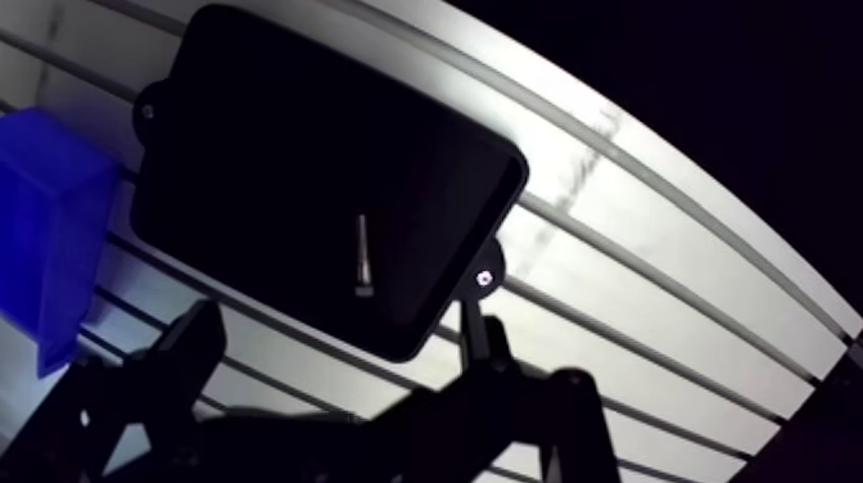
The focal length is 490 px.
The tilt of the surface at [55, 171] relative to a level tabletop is 86°.
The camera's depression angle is 67°.
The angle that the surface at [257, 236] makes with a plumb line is 88°.
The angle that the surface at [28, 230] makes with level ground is 3°.
